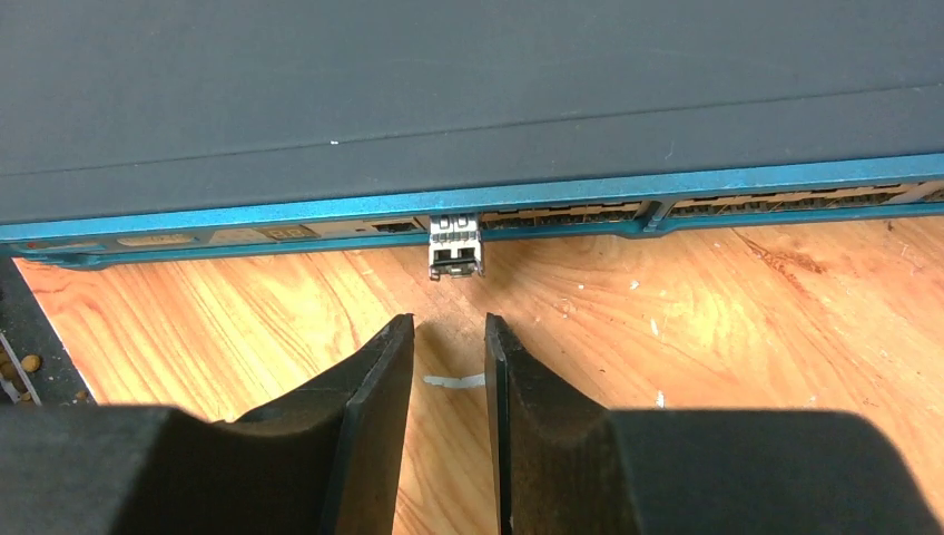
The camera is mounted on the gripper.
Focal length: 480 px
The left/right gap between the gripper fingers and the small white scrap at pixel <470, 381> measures 0.3 inches right.
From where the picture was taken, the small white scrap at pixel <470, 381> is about 5.9 inches away.
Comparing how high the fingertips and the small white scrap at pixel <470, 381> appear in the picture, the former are higher.
